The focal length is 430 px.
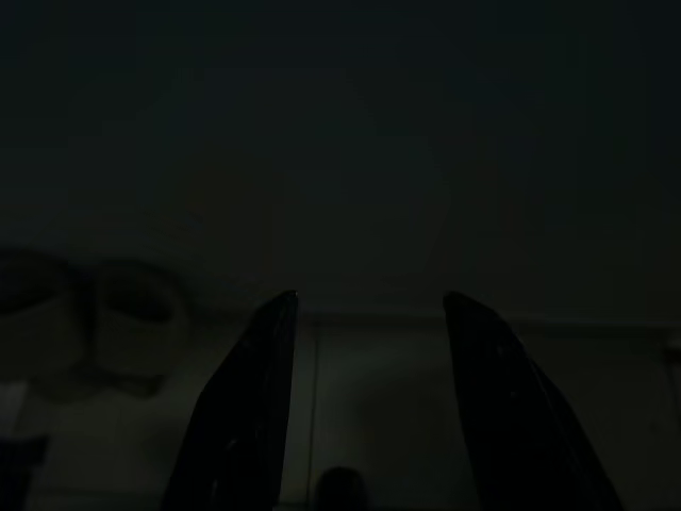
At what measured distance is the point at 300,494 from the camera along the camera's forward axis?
0.623 m

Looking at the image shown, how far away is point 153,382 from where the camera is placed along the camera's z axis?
2.076ft

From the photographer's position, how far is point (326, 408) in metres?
0.663

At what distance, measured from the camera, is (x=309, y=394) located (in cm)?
66.6

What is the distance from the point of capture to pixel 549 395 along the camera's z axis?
0.239 feet
